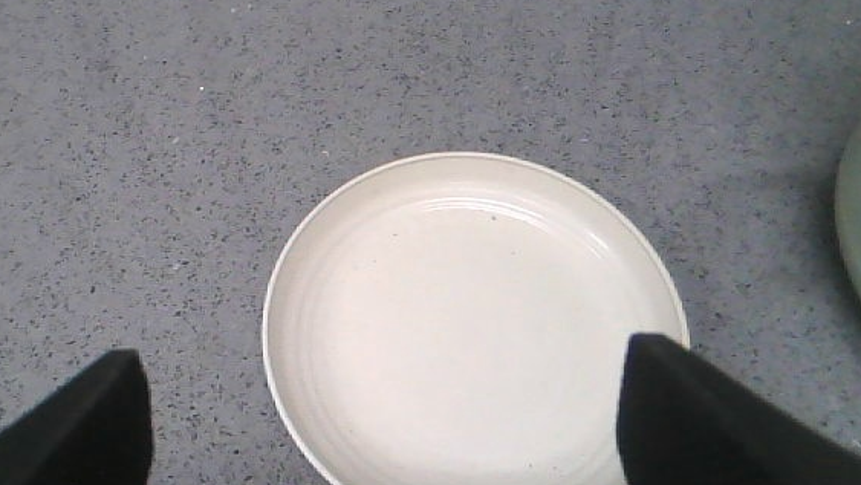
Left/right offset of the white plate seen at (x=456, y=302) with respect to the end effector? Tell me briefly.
Estimate: 4.1 cm to the right.
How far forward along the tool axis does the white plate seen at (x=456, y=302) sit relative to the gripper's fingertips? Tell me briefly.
23.3 cm along the approach axis.
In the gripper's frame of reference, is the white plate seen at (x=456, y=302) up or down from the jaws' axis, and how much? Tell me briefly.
Go 11.4 cm down.
